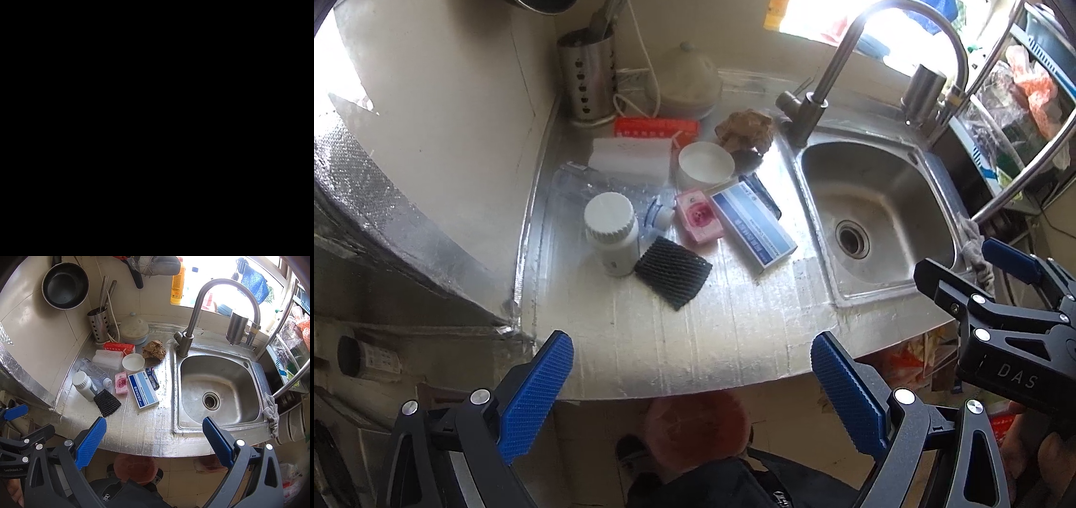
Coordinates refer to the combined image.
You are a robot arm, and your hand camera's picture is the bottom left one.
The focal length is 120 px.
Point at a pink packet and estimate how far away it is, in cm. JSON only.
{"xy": [121, 385], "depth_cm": 39.9}
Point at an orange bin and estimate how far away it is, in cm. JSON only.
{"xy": [135, 466], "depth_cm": 86.2}
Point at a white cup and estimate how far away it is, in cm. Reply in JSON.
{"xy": [134, 362], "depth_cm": 46.2}
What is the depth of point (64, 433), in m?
0.318
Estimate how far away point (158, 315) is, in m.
0.514
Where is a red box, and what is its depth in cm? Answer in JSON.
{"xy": [119, 347], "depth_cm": 46.8}
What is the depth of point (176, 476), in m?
0.849
